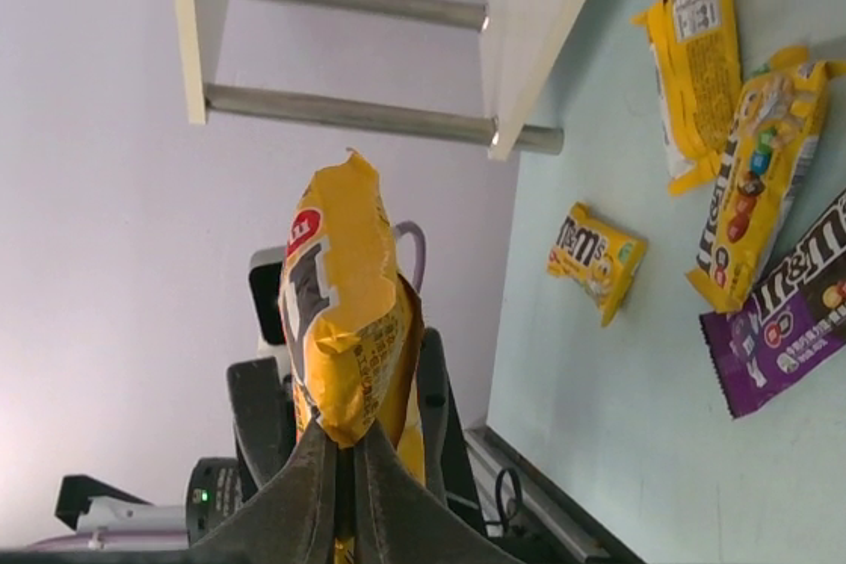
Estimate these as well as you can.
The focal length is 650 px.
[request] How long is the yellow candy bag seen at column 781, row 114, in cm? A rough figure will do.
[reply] 12 centimetres
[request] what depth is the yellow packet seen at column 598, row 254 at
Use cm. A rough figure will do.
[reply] 49 centimetres
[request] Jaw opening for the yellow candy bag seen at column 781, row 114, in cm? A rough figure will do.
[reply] 4 centimetres
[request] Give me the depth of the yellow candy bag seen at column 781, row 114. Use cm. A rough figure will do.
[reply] 29 centimetres
